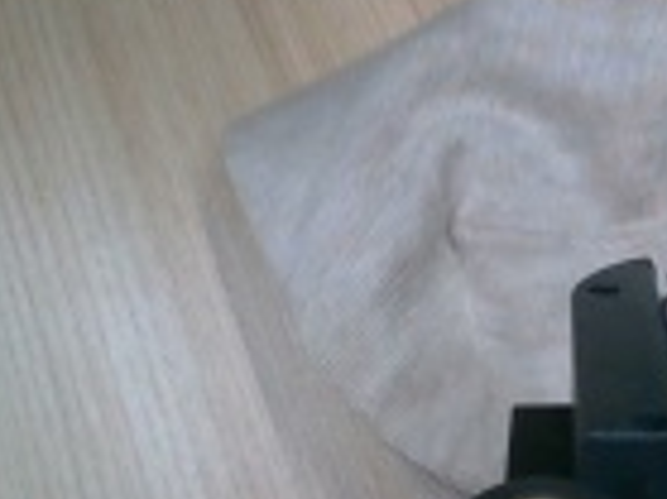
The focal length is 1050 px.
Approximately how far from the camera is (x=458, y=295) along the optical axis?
0.493 feet

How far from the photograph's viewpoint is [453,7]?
0.172m

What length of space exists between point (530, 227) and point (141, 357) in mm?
63

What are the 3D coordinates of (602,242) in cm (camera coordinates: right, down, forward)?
(3.9, -0.1, 14.8)

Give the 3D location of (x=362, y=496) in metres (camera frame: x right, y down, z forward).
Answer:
(0.005, 0.036, 0.153)

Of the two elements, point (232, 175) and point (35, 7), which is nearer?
point (232, 175)

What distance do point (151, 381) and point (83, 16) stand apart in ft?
0.229

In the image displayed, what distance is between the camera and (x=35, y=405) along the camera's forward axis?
17.1 cm

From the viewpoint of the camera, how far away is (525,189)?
153 millimetres

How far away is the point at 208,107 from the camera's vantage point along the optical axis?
18.6 centimetres

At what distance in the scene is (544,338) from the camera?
0.474 feet

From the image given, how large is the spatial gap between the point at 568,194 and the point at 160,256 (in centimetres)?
6.6

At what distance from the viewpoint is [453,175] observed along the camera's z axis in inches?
6.18

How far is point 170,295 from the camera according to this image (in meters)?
0.173

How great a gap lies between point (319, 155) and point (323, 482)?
1.97 inches

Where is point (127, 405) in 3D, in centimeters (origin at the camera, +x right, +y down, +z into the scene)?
(-2.9, 2.3, 16.8)

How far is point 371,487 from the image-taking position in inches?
6.05
